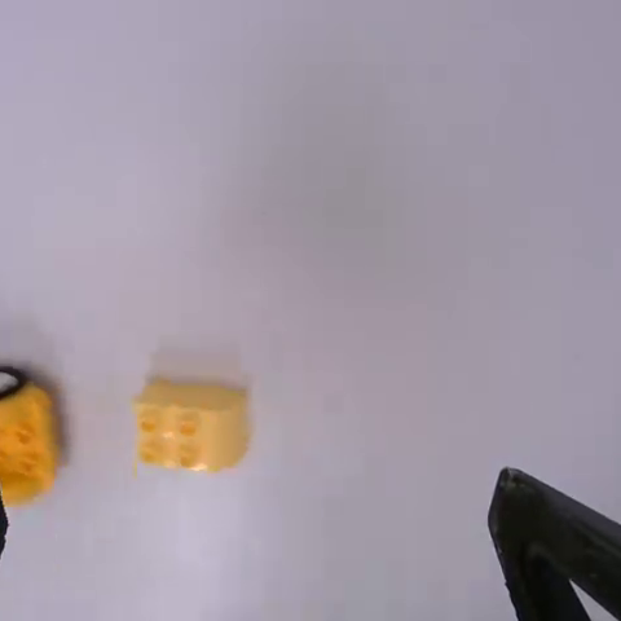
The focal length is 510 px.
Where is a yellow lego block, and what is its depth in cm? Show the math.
Pixel: (193, 426)
Opposite edges: (137, 421), (249, 431)
Span in the image = √((249 − 137)² + (431 − 421)²) = 112 px
Actual span ≈ 5.0 cm
Distance = focal length × actual span ÷ span in the image = 510 × 5.0 ÷ 112 = 22.8 cm
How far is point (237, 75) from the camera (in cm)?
17.7
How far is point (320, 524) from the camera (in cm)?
25.0
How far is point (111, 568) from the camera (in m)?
0.28
